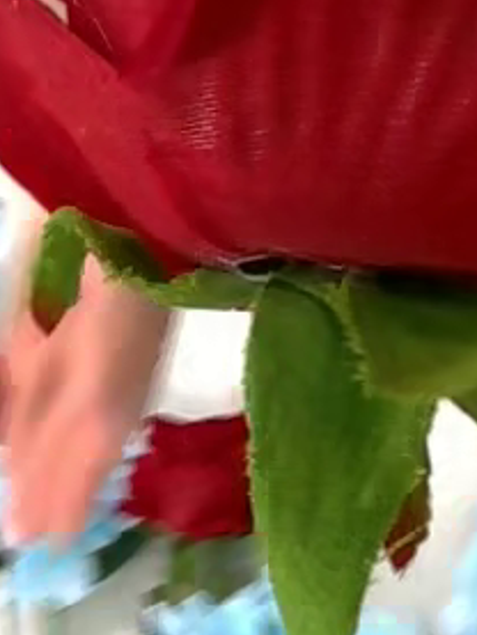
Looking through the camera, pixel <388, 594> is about 41.2 cm away.
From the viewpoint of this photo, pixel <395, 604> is 40.8 cm away.
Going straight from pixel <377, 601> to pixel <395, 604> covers 1.1 cm.
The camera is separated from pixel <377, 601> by 41.7 cm.
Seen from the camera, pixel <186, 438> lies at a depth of 45.1 cm.
